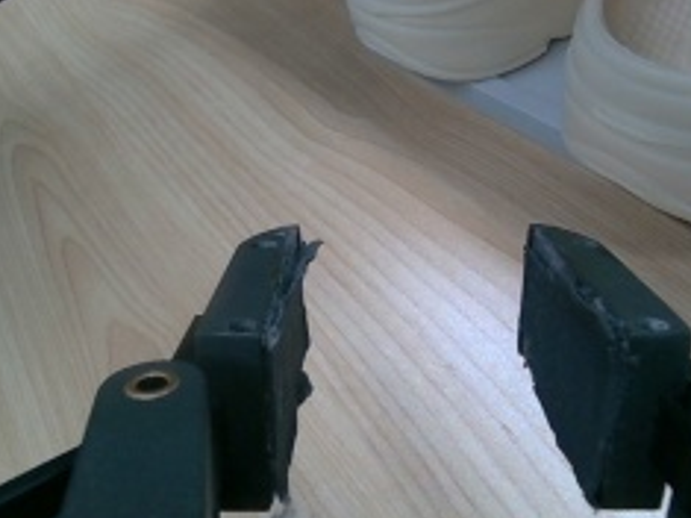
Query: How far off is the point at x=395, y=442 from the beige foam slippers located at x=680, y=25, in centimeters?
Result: 15.1 cm
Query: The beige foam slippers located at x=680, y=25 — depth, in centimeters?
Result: 18.6 cm
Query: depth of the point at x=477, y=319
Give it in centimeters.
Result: 20.2 cm
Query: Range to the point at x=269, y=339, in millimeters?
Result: 75 mm
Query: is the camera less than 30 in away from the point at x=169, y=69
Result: yes
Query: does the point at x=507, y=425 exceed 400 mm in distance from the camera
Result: no
